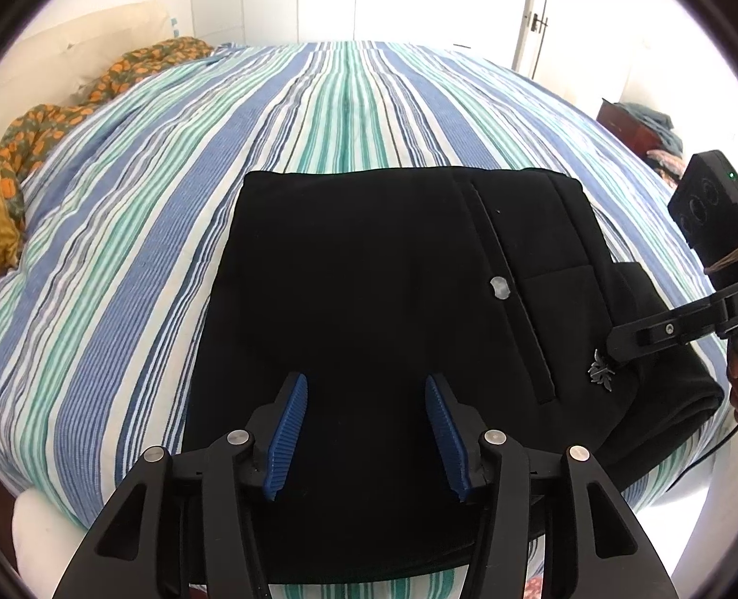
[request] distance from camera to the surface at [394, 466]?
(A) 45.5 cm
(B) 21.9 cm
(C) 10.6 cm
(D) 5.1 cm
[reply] (C)
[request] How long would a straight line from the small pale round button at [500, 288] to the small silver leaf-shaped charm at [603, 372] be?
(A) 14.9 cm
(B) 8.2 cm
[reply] (B)
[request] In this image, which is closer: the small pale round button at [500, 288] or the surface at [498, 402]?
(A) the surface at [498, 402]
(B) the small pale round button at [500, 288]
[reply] (A)
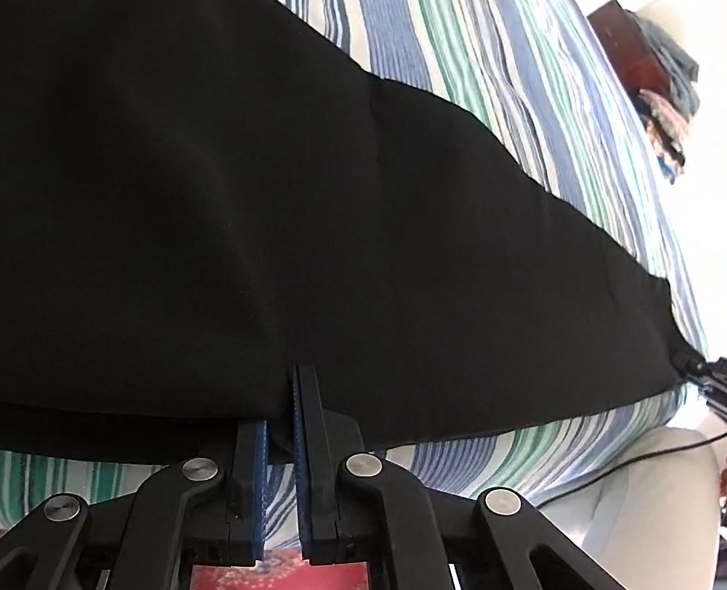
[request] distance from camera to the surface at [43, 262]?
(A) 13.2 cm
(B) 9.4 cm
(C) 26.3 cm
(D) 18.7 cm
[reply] (B)
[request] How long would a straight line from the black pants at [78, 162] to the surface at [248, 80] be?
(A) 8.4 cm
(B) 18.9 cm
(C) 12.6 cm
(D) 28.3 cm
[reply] (A)
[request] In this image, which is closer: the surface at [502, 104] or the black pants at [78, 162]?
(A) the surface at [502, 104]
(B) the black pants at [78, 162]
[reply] (B)
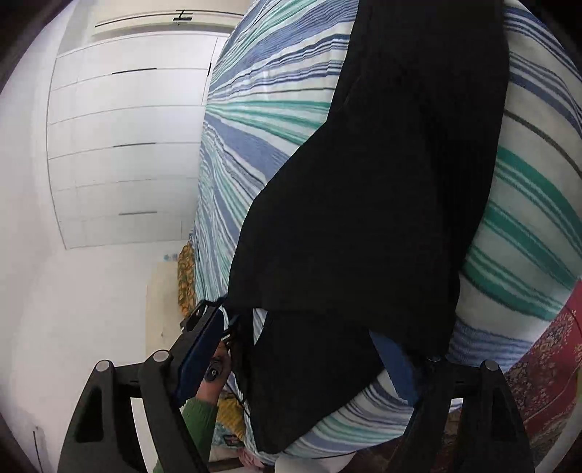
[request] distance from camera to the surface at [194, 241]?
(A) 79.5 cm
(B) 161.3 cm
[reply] (B)
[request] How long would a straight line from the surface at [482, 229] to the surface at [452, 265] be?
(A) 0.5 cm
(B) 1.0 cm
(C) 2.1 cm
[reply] (C)
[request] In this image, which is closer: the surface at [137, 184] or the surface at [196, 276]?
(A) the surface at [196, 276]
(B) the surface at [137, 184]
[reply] (A)
